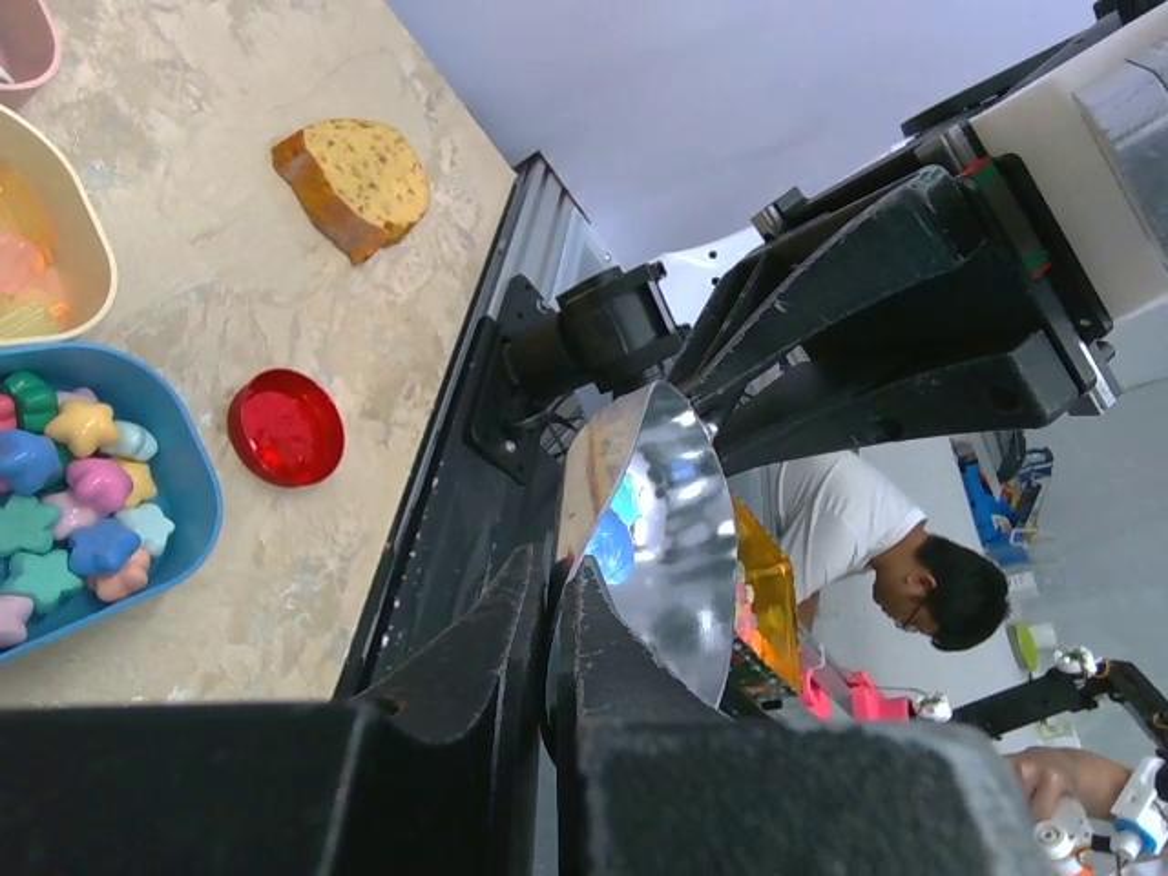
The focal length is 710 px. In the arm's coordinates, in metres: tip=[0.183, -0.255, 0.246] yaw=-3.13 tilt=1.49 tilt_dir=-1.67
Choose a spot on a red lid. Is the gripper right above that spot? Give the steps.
Red lid: at (285, 429)
Where the gripper would land: (59, 720)
Gap right in the image ≈ 0.052 m
Gap up in the image ≈ 0.161 m
Image right, in the arm's axes = (cos(yaw), sin(yaw)) = (cos(-3.13), sin(-3.13)) = (-1.000, -0.012)
Image up, in the arm's axes = (-sin(yaw), cos(yaw)) = (0.012, -1.000)
Move = gap right × image right + gap up × image up = 0.052 × (-1.000, -0.012) + 0.161 × (0.012, -1.000) = (-0.050, -0.162) m
New position = tip + move = (0.183, -0.255) + (-0.050, -0.162) = (0.133, -0.417) m
Length of the move = √((-0.050)² + (-0.162)²) = 0.170 m
Lined up (within 0.02 m)? 0.170 ≥ 0.02, so no
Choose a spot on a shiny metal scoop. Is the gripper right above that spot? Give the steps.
Shiny metal scoop: at (646, 448)
Where the gripper would land: (59, 720)
Gap right in the image ≈ 0.017 m
Gap up in the image ≈ 0.032 m
Image right, in the arm's axes = (cos(yaw), sin(yaw)) = (cos(-3.13), sin(-3.13)) = (-1.000, -0.012)
Image up, in the arm's axes = (-sin(yaw), cos(yaw)) = (0.012, -1.000)
Move = gap right × image right + gap up × image up = 0.017 × (-1.000, -0.012) + 0.032 × (0.012, -1.000) = (-0.017, -0.032) m
New position = tip + move = (0.183, -0.255) + (-0.017, -0.032) = (0.166, -0.287) m
Length of the move = √((-0.017)² + (-0.032)²) = 0.036 m
Lined up (within 0.02 m)? 0.036 ≥ 0.02, so no
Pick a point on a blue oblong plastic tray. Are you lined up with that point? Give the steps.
Blue oblong plastic tray: at (123, 382)
Where the gripper would land: (59, 720)
Gap right in the image ≈ -0.037 m (measured parallel to the ground, though from here the point appears right of the landing spot)
Gap up in the image ≈ 0.121 m
Image right, in the arm's axes = (cos(yaw), sin(yaw)) = (cos(-3.13), sin(-3.13)) = (-1.000, -0.012)
Image up, in the arm's axes = (-sin(yaw), cos(yaw)) = (0.012, -1.000)
Move = gap right × image right + gap up × image up = -0.037 × (-1.000, -0.012) + 0.121 × (0.012, -1.000) = (0.038, -0.121) m
New position = tip + move = (0.183, -0.255) + (0.038, -0.121) = (0.221, -0.376) m
Length of the move = √(0.038² + (-0.121)²) = 0.127 m
Lined up (within 0.02 m)? 0.127 ≥ 0.02, so no
